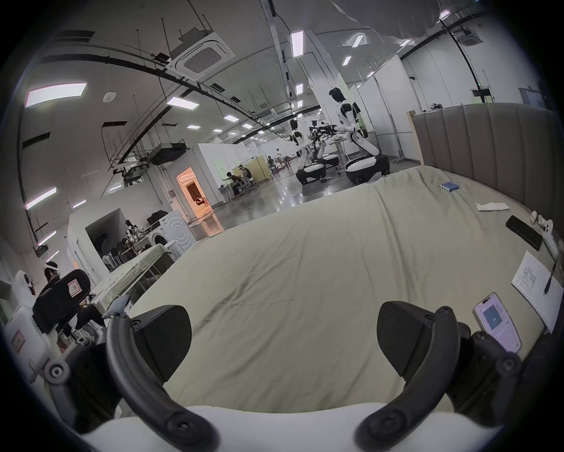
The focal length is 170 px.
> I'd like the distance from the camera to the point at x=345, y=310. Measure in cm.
30.9 cm
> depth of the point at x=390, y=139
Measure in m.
2.742 m
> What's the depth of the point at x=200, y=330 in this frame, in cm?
39.4 cm
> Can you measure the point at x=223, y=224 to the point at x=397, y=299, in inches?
157.2 in
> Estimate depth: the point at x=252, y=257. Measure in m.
0.688 m
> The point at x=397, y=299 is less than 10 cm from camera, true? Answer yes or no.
No
